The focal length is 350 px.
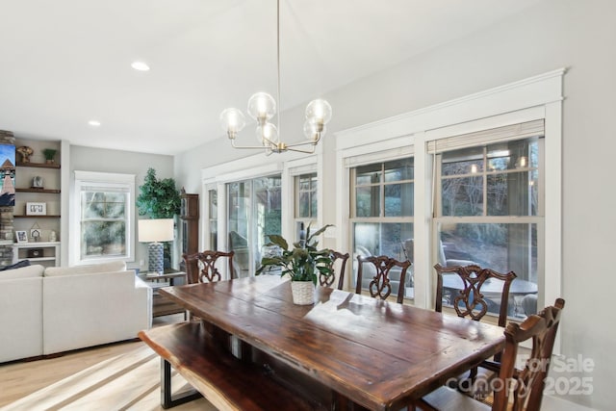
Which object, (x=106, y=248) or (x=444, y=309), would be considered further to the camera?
(x=106, y=248)

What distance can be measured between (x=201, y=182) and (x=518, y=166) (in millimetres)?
5501

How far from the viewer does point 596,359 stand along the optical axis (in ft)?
6.95

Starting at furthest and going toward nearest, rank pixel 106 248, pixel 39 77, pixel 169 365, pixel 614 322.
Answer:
pixel 106 248 > pixel 39 77 > pixel 169 365 > pixel 614 322

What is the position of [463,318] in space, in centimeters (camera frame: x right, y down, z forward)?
(93, 67, 210)

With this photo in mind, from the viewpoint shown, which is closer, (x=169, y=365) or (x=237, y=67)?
(x=169, y=365)

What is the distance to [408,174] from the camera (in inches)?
129

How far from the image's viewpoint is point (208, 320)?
2.04 metres

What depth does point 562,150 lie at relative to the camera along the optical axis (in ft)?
7.39

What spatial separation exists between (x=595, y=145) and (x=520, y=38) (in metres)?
0.91

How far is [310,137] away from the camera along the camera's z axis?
256 centimetres

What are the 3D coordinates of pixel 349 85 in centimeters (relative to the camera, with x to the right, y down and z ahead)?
(44, -127, 373)

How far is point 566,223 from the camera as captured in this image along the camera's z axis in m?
2.24

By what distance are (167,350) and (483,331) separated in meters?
1.92

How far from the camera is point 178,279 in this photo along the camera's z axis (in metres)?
5.60

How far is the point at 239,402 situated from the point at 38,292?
2779mm

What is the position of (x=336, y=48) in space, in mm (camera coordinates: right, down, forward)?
(241, -1331, 2992)

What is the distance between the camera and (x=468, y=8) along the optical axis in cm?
242

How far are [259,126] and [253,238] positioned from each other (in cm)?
327

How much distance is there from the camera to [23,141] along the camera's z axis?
6211 mm

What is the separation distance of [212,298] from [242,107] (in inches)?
109

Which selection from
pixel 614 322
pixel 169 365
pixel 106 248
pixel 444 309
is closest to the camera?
pixel 614 322

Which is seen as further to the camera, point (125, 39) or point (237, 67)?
point (237, 67)
